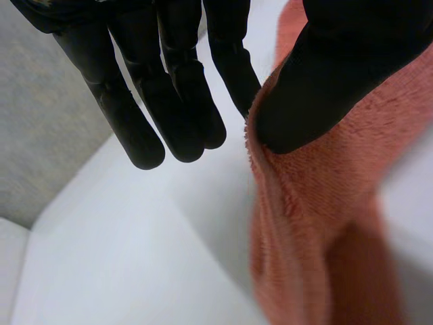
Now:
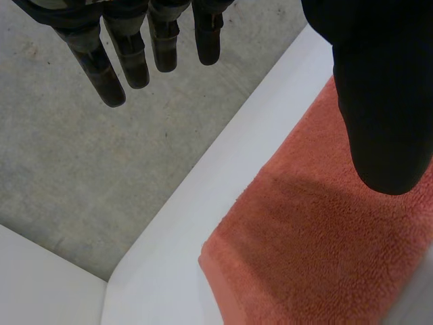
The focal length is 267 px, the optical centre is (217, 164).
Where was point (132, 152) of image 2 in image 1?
[58, 93]
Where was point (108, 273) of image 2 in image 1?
[30, 220]
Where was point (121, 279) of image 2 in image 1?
[45, 227]
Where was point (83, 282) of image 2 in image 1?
[0, 230]
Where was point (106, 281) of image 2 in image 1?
[28, 229]
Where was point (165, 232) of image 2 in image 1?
[94, 181]
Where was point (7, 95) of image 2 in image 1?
out of view
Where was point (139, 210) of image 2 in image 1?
[66, 157]
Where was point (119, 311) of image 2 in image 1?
[42, 256]
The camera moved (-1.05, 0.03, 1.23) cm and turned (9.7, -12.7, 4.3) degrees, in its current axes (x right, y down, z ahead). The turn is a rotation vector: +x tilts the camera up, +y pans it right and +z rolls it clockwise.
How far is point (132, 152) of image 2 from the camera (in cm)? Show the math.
Same point in image 1: (58, 93)
Lens distortion: small
Without the rotation = (58, 93) rotated by (-9.7, 12.7, -4.3) degrees = (130, 153)
Parallax in x = 130 - 132 = -2 px, too small to triangulate
Estimated depth ≈ 60.8 cm
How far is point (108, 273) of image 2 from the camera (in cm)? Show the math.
Same point in image 1: (30, 220)
Lens distortion: small
Without the rotation = (30, 220) rotated by (-9.7, 12.7, -4.3) degrees = (106, 271)
Parallax in x = 106 - 108 = -2 px, too small to triangulate
Estimated depth ≈ 62.8 cm
